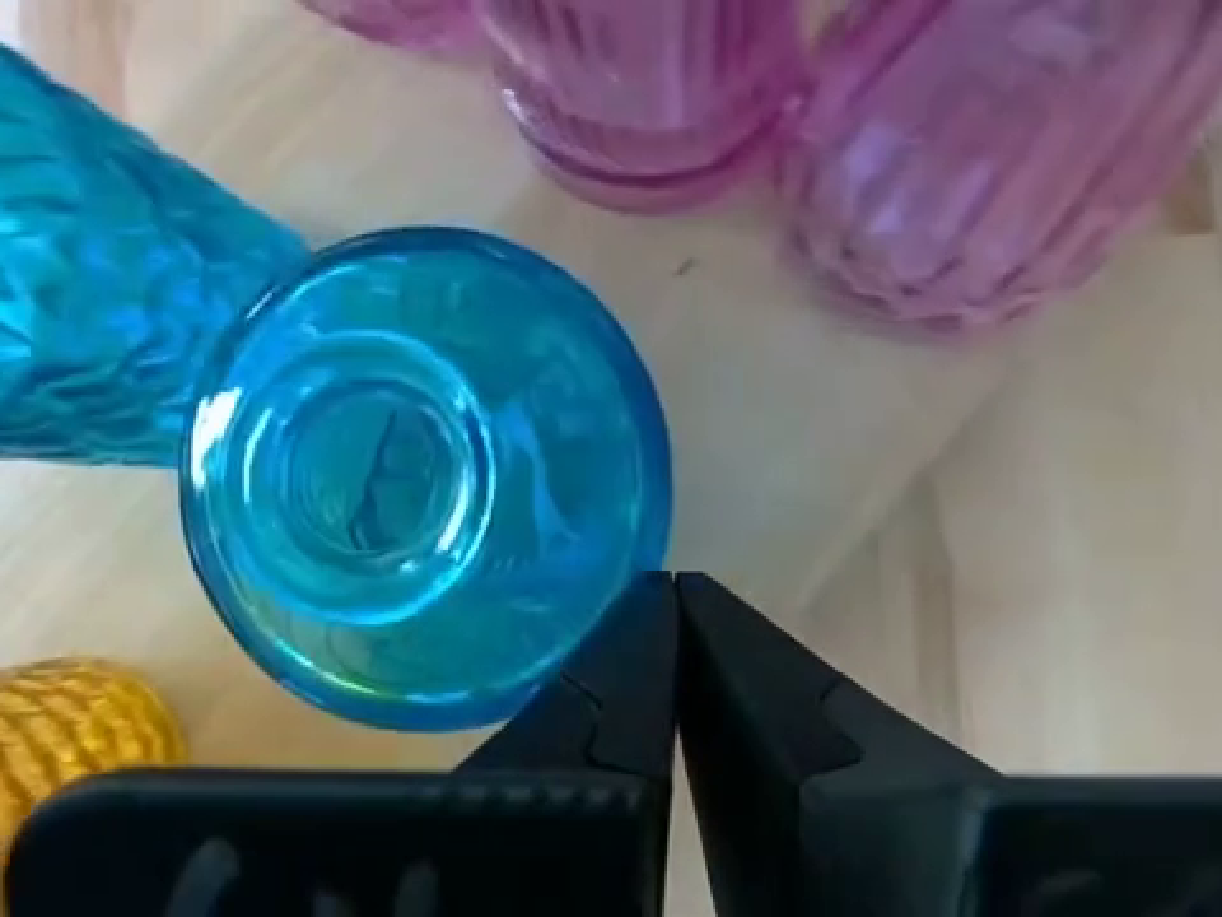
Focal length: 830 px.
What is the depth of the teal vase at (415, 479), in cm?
11.6
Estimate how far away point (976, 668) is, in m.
0.220
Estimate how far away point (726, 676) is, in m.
0.076
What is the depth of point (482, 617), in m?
0.116
